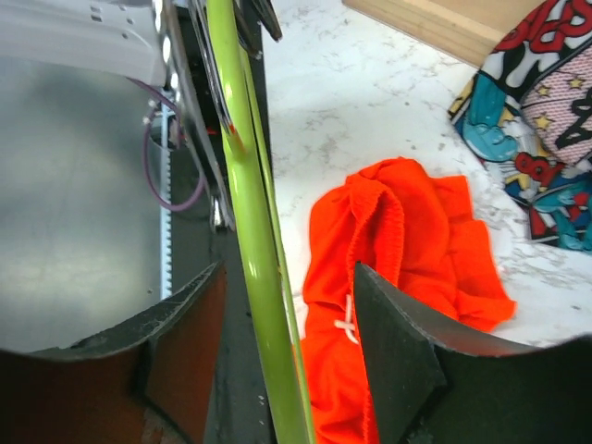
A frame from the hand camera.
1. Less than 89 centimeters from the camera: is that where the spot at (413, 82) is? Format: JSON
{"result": true}
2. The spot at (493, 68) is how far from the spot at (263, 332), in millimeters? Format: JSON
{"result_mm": 429}
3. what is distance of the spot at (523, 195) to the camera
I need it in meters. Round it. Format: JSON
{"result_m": 0.42}
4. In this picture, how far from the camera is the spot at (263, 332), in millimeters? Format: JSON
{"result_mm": 124}
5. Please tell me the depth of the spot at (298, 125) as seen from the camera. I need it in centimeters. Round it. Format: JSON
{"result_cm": 49}
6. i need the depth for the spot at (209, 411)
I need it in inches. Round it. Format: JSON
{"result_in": 16}
